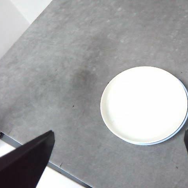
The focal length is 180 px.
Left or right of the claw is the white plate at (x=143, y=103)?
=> right
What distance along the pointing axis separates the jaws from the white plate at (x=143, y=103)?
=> roughly 11.8 inches
